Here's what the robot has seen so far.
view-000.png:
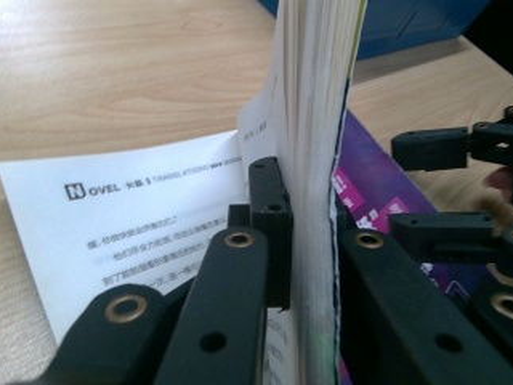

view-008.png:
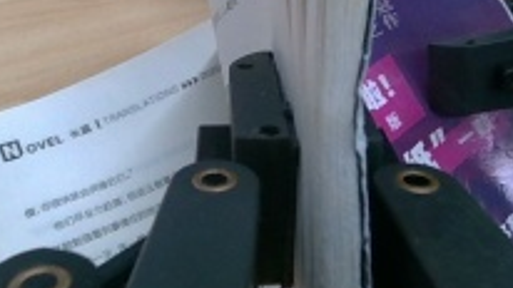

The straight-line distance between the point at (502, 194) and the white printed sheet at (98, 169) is 134mm.
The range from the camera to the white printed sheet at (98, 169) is 188mm.
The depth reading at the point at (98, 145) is 192mm.
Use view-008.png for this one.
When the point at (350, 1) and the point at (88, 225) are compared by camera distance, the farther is the point at (88, 225).
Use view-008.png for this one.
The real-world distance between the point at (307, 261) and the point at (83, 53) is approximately 180mm.
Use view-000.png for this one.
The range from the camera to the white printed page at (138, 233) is 136mm.
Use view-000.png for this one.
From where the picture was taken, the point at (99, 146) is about 153mm away.
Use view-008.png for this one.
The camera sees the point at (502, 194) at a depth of 175mm.
